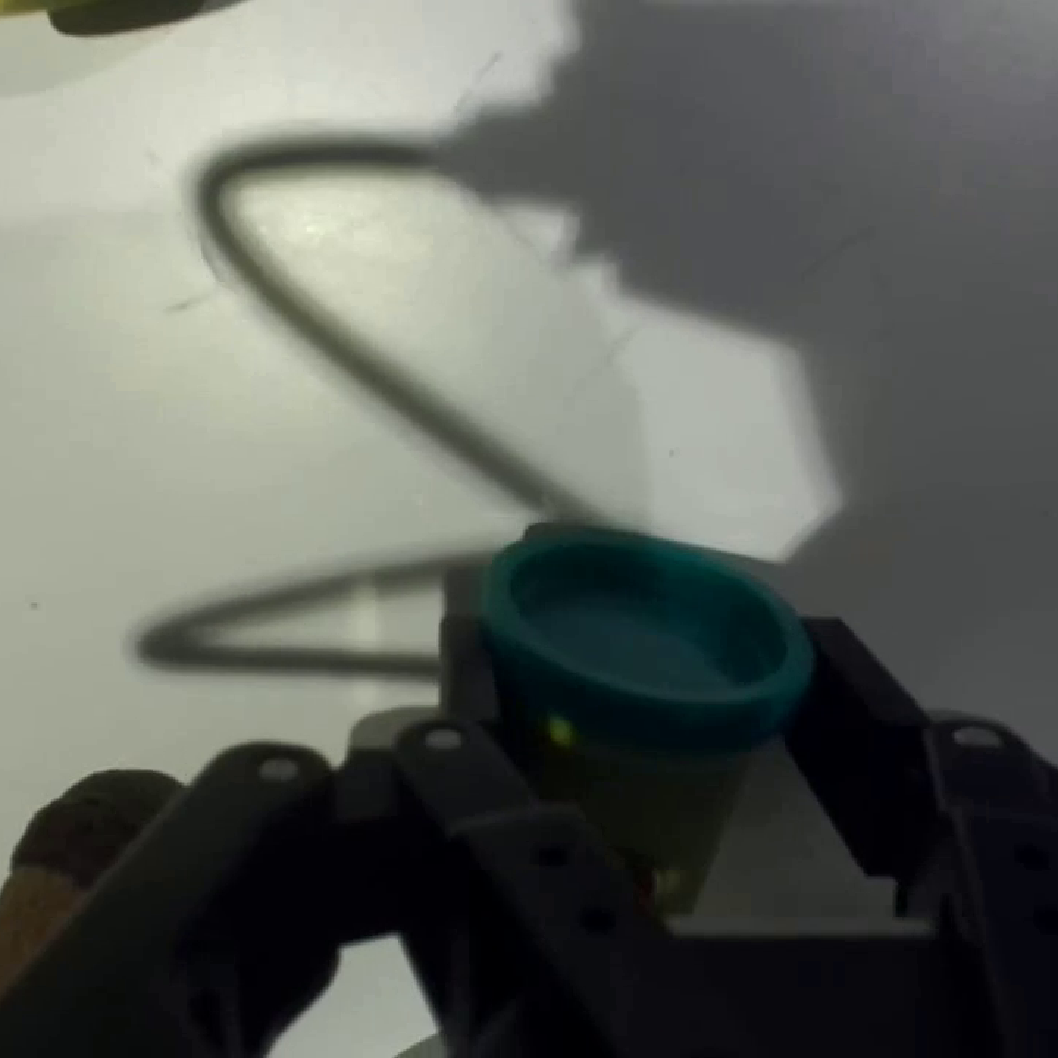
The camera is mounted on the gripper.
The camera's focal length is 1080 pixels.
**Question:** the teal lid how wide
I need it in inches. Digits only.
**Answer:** 1.8

